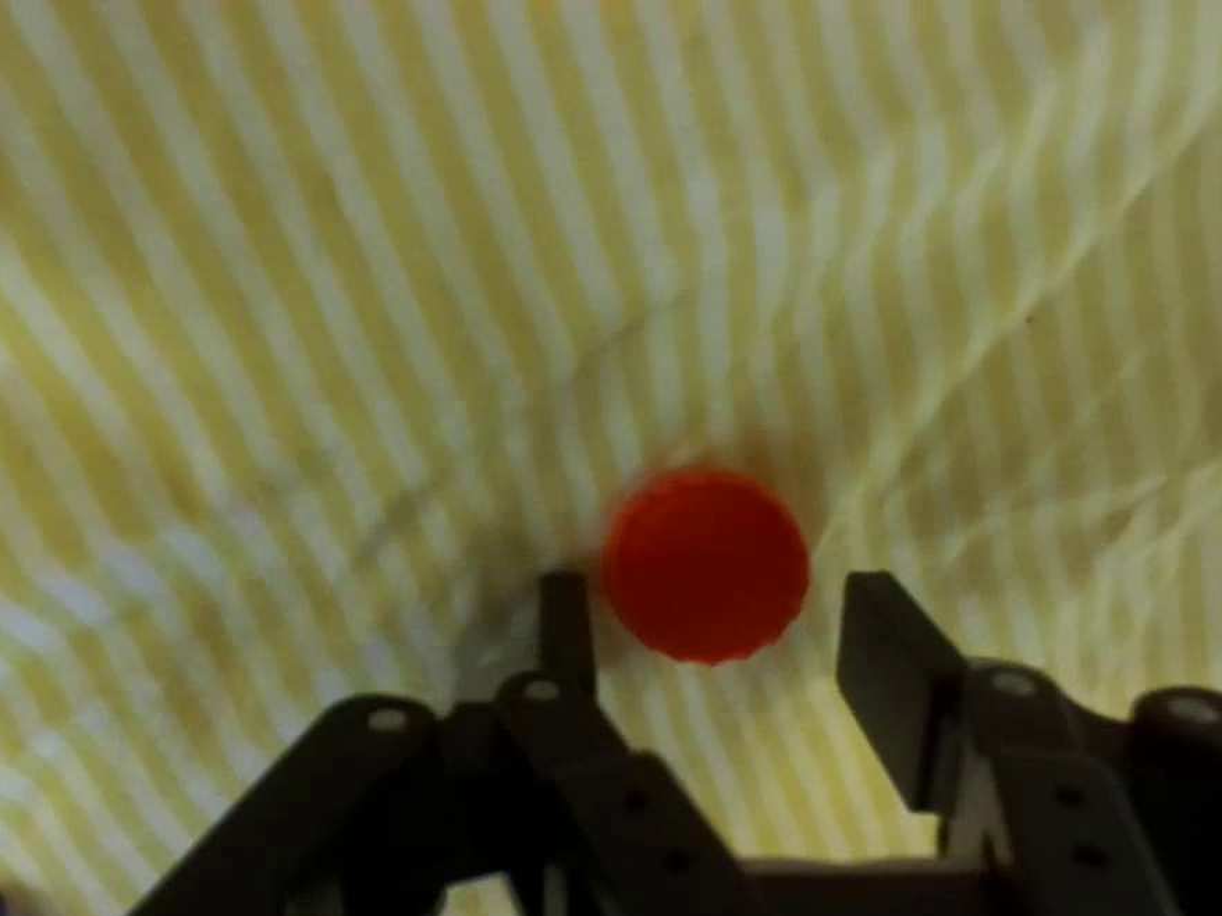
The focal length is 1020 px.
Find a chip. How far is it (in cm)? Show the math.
Position in the image: (707, 564)
Edges: (606, 532), (805, 598)
Span in pixels = √((805 − 606)² + (598 − 532)²) = 210 px
True span ≈ 3.3 cm
Distance from the camera = focal length × true span / span in pixels = 1020 × 3.3 / 210 = 16.0 cm
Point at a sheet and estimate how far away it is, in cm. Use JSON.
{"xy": [61, 419], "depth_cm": 12.9}
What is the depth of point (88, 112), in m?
0.115
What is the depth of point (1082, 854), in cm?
8.9
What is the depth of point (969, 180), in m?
0.142
